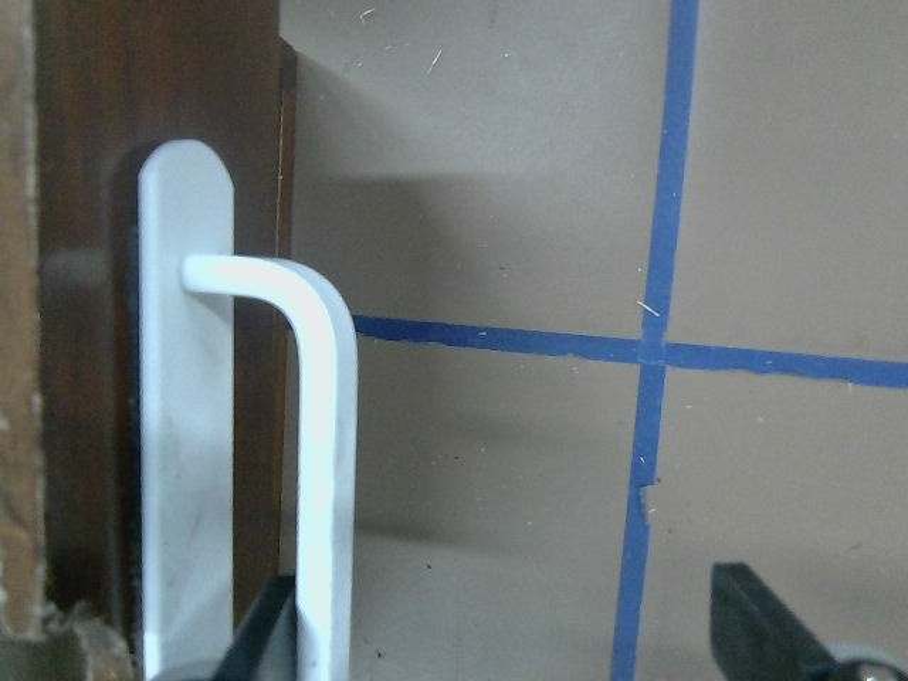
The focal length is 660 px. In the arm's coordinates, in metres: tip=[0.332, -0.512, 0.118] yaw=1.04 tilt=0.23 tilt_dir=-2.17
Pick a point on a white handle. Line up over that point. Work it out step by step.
White handle: at (190, 277)
Spot straight below the gripper: (551, 460)
Error right in the image: about -0.059 m
Error up in the image: about 0.074 m
Image right, in the arm's axes = (cos(yaw), sin(yaw)) = (cos(1.04), sin(1.04)) = (0.506, 0.862)
Image up, in the arm's axes = (-sin(yaw), cos(yaw)) = (-0.862, 0.506)
Move = error right * image right + error up * image up = -0.059 * (0.506, 0.862) + 0.074 * (-0.862, 0.506) = (-0.094, -0.013) m
Target = tip + move = (0.332, -0.512) + (-0.094, -0.013) = (0.238, -0.525) m
Length of the move = sqrt((-0.094)^2 + (-0.013)^2) = 0.095 m
Already lined up (within 0.02 m)? 0.095 >= 0.02, so no
